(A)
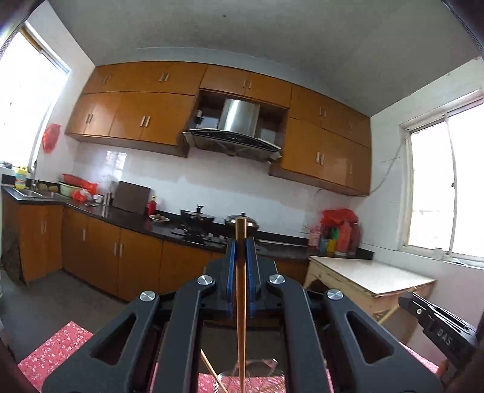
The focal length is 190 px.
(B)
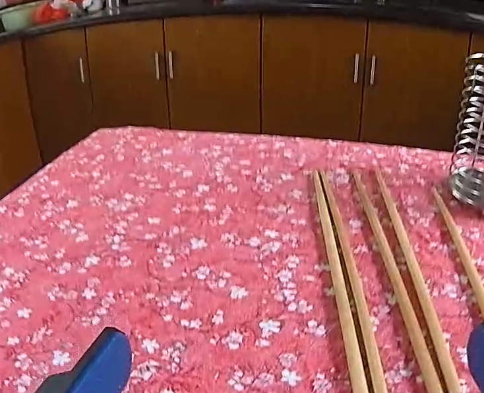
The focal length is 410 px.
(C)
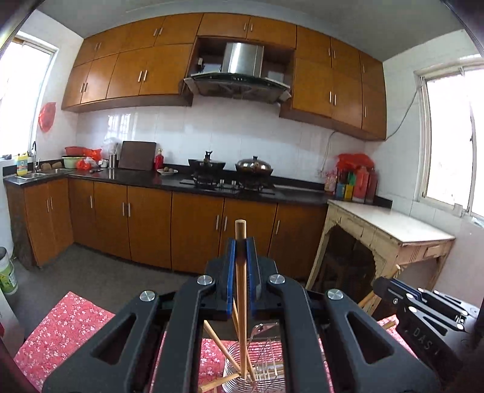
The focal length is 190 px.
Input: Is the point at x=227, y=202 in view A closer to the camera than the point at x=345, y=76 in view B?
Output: No.
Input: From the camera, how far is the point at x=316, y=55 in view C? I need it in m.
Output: 1.21 m.
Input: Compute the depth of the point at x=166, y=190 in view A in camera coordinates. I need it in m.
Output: 1.77 m.
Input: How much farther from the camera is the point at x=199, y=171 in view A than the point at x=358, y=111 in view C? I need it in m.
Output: 0.48 m.
